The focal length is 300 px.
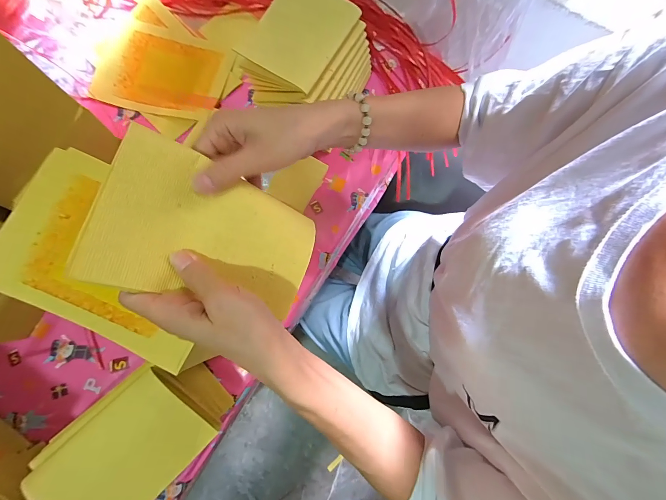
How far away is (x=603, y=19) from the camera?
1.411 feet

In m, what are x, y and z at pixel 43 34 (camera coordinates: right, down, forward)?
(-0.464, -0.344, 0.486)

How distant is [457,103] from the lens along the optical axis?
0.337 metres

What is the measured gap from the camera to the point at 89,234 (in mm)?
203

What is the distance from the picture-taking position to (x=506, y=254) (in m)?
0.250

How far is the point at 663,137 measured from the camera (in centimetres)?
18.3

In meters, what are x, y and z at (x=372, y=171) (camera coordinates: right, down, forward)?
(0.065, -0.129, 0.497)

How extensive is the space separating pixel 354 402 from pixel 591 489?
0.530ft

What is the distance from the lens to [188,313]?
211mm

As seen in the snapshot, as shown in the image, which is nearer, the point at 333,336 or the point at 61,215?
the point at 61,215

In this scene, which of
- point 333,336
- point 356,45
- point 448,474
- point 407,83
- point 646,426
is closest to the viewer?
point 646,426

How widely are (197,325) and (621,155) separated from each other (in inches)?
12.08

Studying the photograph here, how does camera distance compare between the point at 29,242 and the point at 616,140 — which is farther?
the point at 29,242

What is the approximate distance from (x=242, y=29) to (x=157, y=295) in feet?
1.657

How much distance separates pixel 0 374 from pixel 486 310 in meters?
0.654

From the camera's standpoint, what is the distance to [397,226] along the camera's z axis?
0.642 metres

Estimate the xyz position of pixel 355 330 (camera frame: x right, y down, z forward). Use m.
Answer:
(0.045, 0.164, 0.611)

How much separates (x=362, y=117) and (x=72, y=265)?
253 millimetres

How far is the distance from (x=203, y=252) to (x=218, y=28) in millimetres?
489

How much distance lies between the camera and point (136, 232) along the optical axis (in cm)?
22.1

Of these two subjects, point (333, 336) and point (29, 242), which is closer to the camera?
point (29, 242)

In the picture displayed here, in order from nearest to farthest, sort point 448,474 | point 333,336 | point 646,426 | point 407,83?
1. point 646,426
2. point 448,474
3. point 407,83
4. point 333,336

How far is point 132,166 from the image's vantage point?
0.214 meters
